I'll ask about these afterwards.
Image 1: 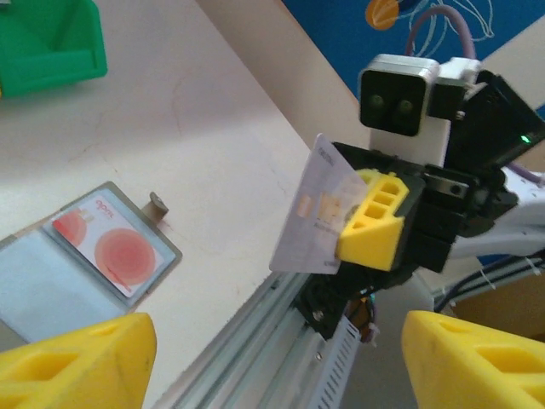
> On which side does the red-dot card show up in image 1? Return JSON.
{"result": "left"}
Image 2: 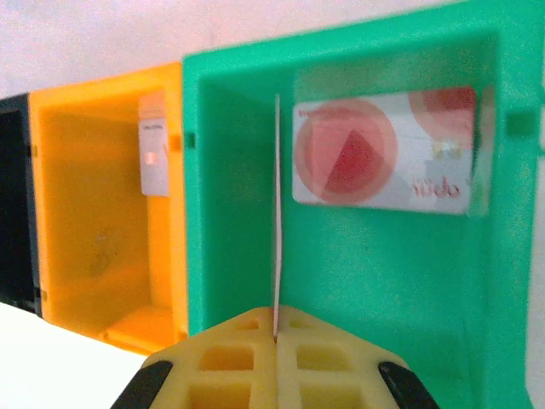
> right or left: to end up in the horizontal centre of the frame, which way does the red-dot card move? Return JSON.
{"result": "left"}
